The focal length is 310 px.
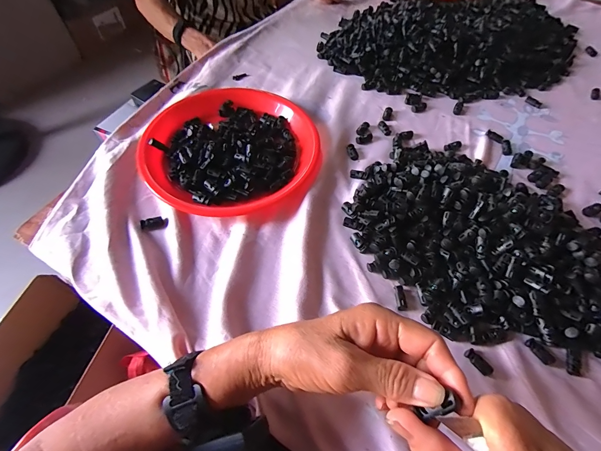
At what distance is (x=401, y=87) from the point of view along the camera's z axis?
1.853 ft

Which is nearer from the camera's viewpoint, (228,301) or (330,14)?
(228,301)

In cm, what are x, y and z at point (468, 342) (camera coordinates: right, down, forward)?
(18.2, 12.6, 33.0)

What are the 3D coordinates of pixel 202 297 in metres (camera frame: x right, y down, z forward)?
(-0.114, 0.084, 0.355)

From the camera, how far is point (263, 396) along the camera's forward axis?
0.29 metres

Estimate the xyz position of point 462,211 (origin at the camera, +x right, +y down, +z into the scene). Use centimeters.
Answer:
(20.5, -1.8, 38.7)

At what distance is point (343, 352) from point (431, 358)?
0.194 feet

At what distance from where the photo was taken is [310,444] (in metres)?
0.29

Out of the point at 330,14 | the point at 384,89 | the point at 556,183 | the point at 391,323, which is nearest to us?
the point at 391,323

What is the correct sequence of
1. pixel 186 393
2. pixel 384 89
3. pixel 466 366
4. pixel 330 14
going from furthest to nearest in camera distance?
pixel 330 14
pixel 384 89
pixel 466 366
pixel 186 393

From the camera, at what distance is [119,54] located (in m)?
1.40

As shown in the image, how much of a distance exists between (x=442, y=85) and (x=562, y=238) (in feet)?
1.12

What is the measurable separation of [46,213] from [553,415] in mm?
622

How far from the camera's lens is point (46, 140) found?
1.12 metres

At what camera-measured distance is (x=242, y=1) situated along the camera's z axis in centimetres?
77.7

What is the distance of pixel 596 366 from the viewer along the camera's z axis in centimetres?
32.3

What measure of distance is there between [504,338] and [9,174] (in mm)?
1443

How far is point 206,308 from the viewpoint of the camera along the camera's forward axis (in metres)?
0.35

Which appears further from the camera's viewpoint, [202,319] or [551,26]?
[551,26]

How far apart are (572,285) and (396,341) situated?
0.880 ft

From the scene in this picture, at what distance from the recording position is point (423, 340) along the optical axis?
20.6 centimetres

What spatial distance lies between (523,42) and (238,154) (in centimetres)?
57.7

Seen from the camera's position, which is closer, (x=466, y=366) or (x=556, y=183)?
(x=466, y=366)
